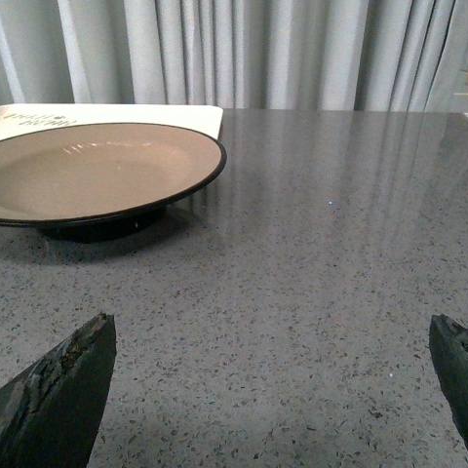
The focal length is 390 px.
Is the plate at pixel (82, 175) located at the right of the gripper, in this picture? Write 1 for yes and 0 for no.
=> 0
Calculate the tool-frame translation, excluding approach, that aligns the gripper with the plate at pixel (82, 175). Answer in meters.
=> Left 0.155 meters and down 0.066 meters
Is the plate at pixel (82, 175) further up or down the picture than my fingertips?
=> Up
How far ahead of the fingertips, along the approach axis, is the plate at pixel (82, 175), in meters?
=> About 0.282 meters
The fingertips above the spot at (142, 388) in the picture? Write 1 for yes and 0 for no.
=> 1
